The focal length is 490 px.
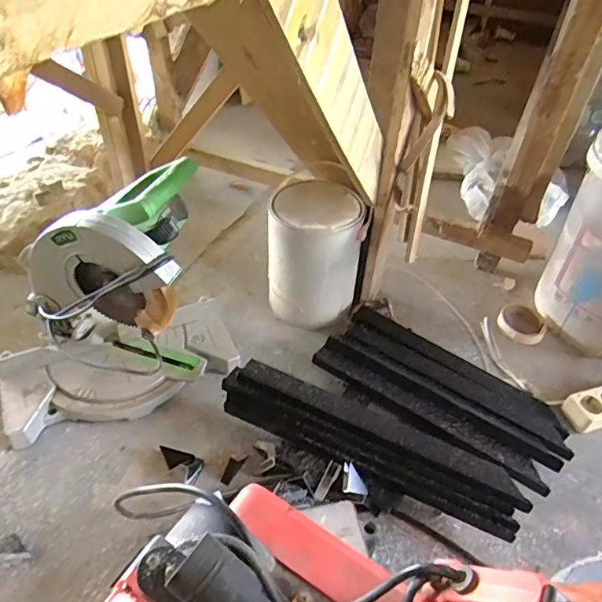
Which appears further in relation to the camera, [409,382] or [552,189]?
[552,189]

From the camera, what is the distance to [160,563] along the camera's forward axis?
14.92 inches

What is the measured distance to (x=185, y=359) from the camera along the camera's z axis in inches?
33.03

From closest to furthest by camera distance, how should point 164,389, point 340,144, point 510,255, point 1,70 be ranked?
point 1,70 < point 340,144 < point 164,389 < point 510,255

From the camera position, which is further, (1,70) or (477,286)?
(477,286)

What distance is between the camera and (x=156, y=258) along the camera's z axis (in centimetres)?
67.6

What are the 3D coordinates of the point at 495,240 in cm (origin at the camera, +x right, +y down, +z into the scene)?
(41.0, -12.8, 102.7)

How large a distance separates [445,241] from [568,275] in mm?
263

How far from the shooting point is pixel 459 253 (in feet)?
3.56

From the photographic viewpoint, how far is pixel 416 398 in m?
0.80

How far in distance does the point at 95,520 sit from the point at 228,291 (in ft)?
1.59

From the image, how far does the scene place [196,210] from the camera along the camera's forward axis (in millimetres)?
1206

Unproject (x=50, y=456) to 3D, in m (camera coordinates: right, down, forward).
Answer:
(-0.374, 0.232, 0.742)

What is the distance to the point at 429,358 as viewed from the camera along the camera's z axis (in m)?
0.87

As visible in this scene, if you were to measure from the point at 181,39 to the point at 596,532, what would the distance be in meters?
1.22

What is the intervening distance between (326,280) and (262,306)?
0.18 m

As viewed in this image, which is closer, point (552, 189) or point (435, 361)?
point (435, 361)

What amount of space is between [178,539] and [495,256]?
88.3 centimetres

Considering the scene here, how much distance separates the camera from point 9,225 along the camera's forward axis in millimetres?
1017

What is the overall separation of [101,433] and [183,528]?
1.354ft

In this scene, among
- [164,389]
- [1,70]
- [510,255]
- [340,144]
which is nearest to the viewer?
[1,70]

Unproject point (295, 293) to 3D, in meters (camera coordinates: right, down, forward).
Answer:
(-0.009, -0.014, 0.901)

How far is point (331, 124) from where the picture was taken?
1.845 ft
